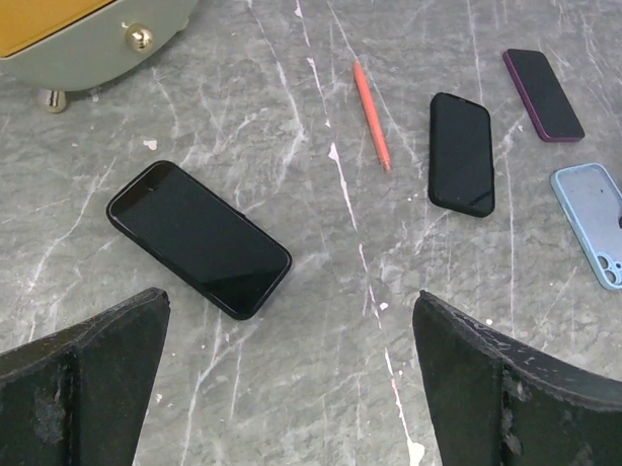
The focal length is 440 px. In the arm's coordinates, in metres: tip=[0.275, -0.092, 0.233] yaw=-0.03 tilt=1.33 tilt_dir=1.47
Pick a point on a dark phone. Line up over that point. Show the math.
Dark phone: pixel (459, 136)
Where the gripper would land: (221, 382)
Gap right in the image ≈ 0.238 m
Gap up in the image ≈ 0.277 m
Image right, in the arm's axes = (cos(yaw), sin(yaw)) = (cos(-0.03), sin(-0.03)) = (1.000, -0.030)
Image up, in the arm's axes = (-sin(yaw), cos(yaw)) = (0.030, 1.000)
Move = gap right × image right + gap up × image up = 0.238 × (1.000, -0.030) + 0.277 × (0.030, 1.000) = (0.246, 0.270) m
New position = tip + move = (0.275, -0.092) + (0.246, 0.270) = (0.521, 0.178) m
Distance to move = √(0.246² + 0.270²) = 0.365 m
Lined up already (within 0.02 m)? 0.365 ≥ 0.02, so no
